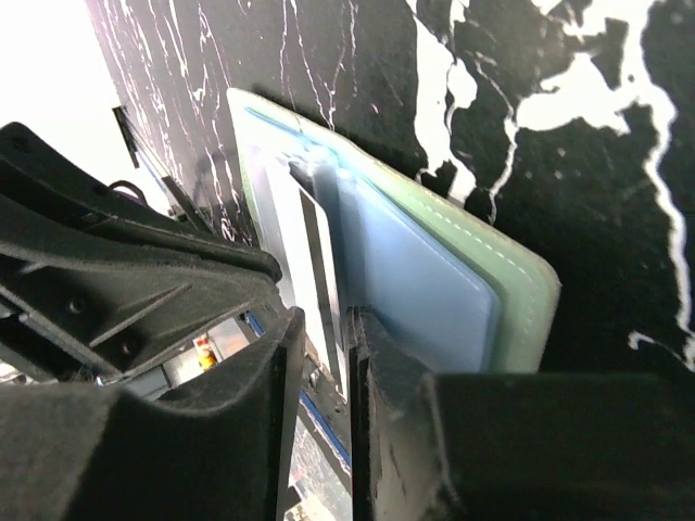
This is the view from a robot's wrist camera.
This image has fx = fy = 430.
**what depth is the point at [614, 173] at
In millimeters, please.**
67

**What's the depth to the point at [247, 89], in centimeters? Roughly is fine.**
18

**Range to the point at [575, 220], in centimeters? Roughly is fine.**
8

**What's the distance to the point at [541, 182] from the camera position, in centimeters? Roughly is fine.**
8

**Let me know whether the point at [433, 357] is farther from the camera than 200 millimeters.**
no

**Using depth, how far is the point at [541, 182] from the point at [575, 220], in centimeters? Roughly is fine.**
1

